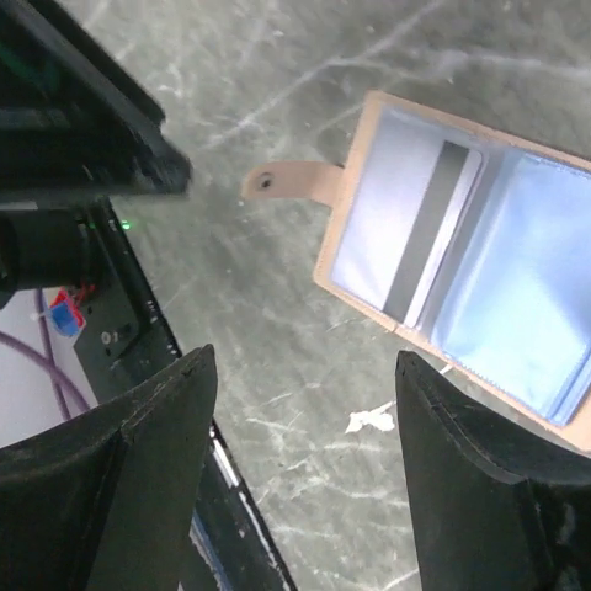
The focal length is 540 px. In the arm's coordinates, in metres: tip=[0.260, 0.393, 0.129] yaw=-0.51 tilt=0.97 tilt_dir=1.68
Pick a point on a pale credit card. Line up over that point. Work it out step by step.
Pale credit card: pixel (411, 227)
Going straight down, the gripper lands at: (476, 309)
Error right in the picture ~ -0.033 m
Error up in the picture ~ 0.036 m
Picture right, in the arm's axes = (cos(yaw), sin(yaw)) = (cos(-0.51), sin(-0.51)) = (0.873, -0.488)
Picture up, in the arm's axes = (-sin(yaw), cos(yaw)) = (0.488, 0.873)
Move = error right * picture right + error up * picture up = -0.033 * (0.873, -0.488) + 0.036 * (0.488, 0.873) = (-0.011, 0.048) m
Goal = tip + move = (0.260, 0.393) + (-0.011, 0.048) = (0.249, 0.441) m
Length of the move = sqrt((-0.011)**2 + 0.048**2) = 0.049 m
Already lined up (within 0.02 m)? 0.049 >= 0.02, so no
